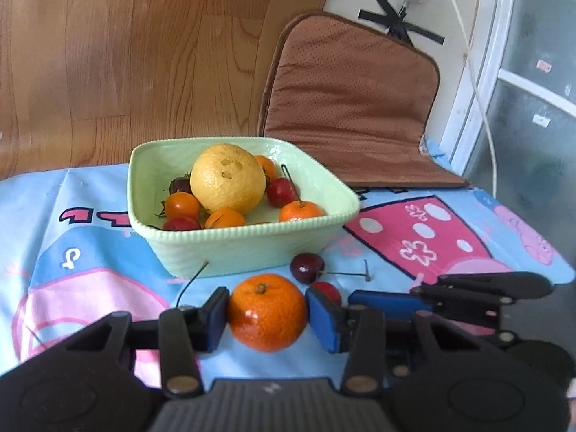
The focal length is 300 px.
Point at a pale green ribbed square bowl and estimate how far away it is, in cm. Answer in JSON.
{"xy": [254, 247], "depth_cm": 19.9}
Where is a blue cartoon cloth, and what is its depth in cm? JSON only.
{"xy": [39, 254], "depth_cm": 19.7}
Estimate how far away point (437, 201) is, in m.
0.394
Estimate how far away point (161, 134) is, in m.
0.406
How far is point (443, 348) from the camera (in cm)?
7.8
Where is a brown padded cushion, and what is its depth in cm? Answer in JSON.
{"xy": [351, 94], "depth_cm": 46.2}
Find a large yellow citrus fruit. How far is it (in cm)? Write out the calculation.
Position in the image: (227, 177)
Endpoints: (190, 177), (265, 180)
Size in pixels = √((265 - 190)² + (180 - 177)²) = 75 px
Physical size ≈ 6.5 cm
Depth = focal length · physical size / size in pixels = 300 · 6.5 / 75 = 26.0 cm
